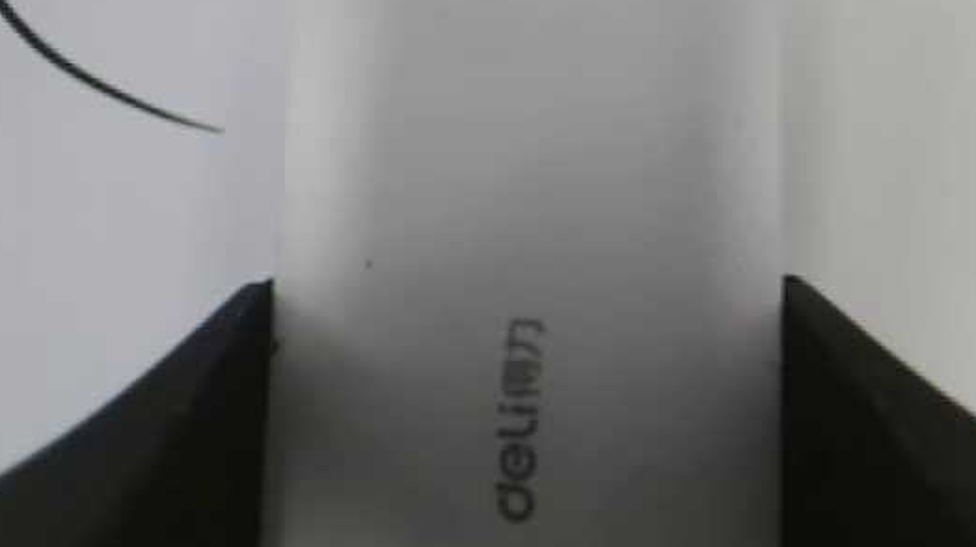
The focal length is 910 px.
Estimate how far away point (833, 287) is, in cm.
25.0
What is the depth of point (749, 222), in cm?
10.8
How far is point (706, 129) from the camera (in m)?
0.106
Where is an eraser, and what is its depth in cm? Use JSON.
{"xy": [524, 108], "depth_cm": 10.7}
